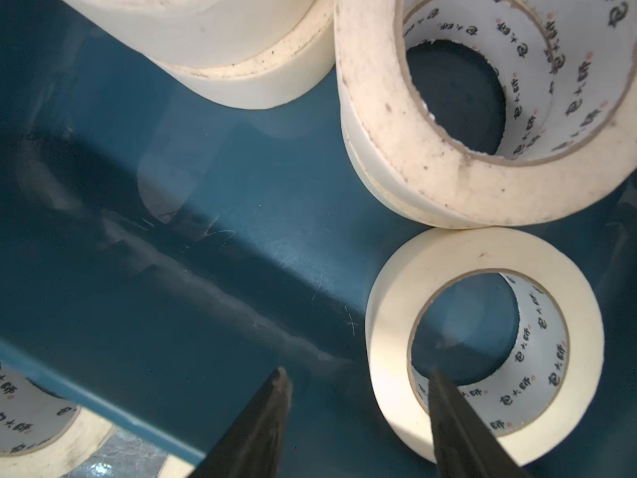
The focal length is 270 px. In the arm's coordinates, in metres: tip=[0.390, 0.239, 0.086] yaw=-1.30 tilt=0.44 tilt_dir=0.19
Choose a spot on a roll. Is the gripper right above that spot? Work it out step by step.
Roll: pixel (530, 400)
Where the gripper would land: (350, 317)
Gap right in the image ≈ 0.092 m
Gap up in the image ≈ -0.031 m
Image right, in the arm's axes = (cos(yaw), sin(yaw)) = (cos(-1.30), sin(-1.30)) = (0.267, -0.964)
Image up, in the arm's axes = (-sin(yaw), cos(yaw)) = (0.964, 0.267)
Move = gap right × image right + gap up × image up = 0.092 × (0.267, -0.964) + (-0.031) × (0.964, 0.267) = (-0.005, -0.097) m
Goal = tip + move = (0.390, 0.239) + (-0.005, -0.097) = (0.385, 0.142) m
Length of the move = √((-0.005)² + (-0.097)²) = 0.097 m
Lined up (within 0.02 m)? 0.097 ≥ 0.02, so no
